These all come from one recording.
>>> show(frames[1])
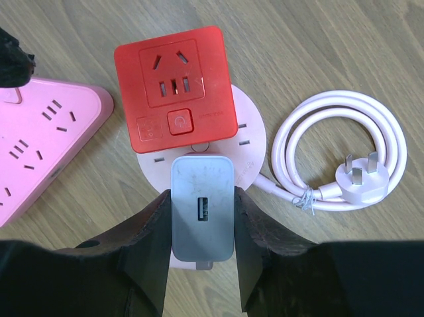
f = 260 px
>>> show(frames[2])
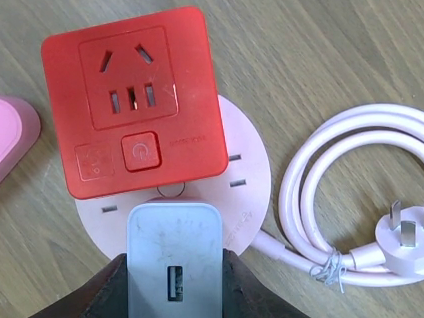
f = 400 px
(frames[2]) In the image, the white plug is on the right.
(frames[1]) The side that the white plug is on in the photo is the right.
